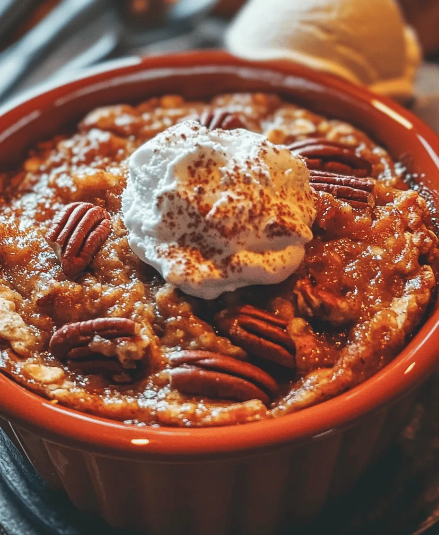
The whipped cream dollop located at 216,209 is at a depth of 241 mm.
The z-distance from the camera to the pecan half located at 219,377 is 231 mm.
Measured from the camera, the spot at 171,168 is 247 mm away.
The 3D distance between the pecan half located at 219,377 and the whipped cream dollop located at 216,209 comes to 44 mm.
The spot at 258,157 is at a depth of 249 mm.
